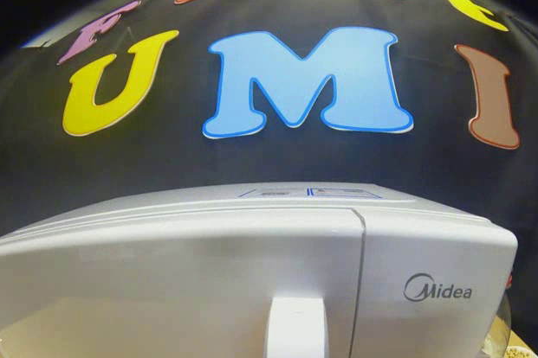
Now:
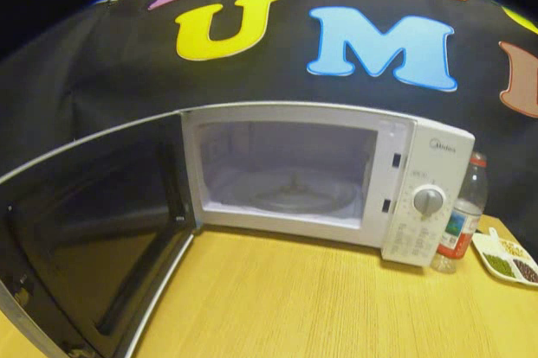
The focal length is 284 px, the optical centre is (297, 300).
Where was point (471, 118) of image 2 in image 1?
[437, 165]
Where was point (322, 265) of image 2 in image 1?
out of view
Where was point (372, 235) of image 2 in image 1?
out of view
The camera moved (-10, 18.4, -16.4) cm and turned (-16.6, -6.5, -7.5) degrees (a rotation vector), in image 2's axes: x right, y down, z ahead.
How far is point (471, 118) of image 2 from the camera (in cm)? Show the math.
Same point in image 1: (437, 165)
Lens distortion: too large to triangulate
Depth ≈ 44.3 cm
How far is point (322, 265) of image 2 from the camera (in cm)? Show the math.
Same point in image 1: out of view, so can't triangulate
Depth ≈ 41.1 cm
